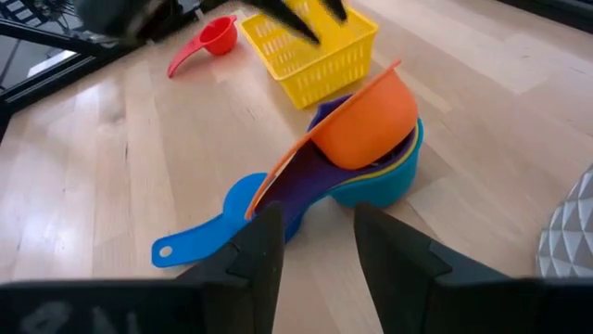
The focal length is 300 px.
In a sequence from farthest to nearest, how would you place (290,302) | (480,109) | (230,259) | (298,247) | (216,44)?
(216,44) > (480,109) > (298,247) > (290,302) > (230,259)

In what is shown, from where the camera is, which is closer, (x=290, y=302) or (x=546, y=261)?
(x=546, y=261)

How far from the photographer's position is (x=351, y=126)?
0.18 meters

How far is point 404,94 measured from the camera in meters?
0.18

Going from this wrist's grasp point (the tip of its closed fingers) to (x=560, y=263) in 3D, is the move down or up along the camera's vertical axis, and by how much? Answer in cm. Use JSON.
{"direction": "down", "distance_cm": 3.1}

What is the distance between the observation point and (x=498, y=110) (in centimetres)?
26.0

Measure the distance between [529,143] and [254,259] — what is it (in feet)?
0.85

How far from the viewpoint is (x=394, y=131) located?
180 mm

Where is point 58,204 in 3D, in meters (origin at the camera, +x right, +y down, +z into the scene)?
(-0.283, 0.045, 0.358)

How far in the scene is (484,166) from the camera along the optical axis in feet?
0.77

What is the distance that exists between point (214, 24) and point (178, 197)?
29.1cm

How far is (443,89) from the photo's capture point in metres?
0.29

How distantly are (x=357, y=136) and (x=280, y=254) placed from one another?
111 mm

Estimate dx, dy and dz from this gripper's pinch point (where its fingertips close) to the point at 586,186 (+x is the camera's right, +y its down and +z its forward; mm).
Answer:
(123, -9, 29)

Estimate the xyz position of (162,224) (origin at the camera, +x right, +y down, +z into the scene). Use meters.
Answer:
(-0.129, 0.055, 0.293)

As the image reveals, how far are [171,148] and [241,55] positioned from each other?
17.9cm

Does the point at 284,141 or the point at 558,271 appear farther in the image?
the point at 284,141

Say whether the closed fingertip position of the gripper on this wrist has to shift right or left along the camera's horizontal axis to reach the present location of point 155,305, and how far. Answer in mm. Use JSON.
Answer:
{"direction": "left", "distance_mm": 26}

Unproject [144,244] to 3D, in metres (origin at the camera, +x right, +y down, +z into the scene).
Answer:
(-0.143, 0.073, 0.285)

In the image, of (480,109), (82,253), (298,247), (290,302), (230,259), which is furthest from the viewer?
(82,253)

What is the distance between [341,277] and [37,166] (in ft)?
1.49

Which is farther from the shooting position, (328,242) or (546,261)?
(328,242)

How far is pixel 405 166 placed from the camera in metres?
0.20

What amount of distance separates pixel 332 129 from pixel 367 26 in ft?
0.56

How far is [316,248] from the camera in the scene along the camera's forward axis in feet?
0.77

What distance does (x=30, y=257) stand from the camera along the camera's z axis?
1.046ft

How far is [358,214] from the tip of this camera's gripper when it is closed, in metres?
0.01
